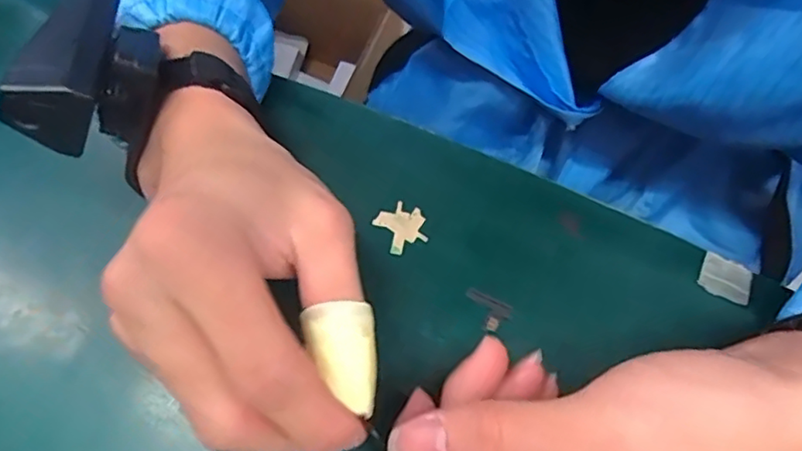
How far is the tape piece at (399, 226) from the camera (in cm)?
30.2
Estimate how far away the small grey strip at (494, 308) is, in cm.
28.6
